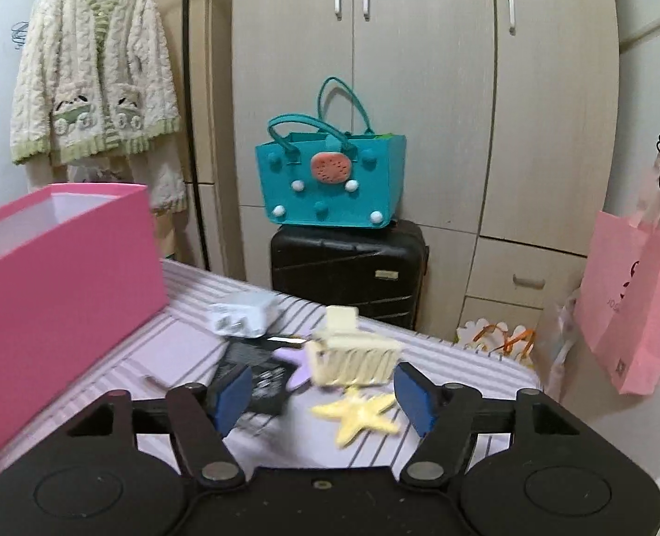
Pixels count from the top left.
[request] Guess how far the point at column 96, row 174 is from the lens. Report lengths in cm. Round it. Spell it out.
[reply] One hundred twenty-five centimetres
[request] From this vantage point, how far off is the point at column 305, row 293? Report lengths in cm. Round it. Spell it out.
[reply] Eighty-one centimetres
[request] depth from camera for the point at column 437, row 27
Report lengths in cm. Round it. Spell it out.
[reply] Sixty-six centimetres
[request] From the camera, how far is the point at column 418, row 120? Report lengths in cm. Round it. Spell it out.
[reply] Seventy-eight centimetres
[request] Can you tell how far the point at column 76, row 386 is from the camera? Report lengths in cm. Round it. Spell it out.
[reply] Nineteen centimetres
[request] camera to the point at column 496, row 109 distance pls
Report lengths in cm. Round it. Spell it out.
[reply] Seventy centimetres
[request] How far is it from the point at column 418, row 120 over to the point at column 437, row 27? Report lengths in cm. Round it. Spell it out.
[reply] Twenty-five centimetres
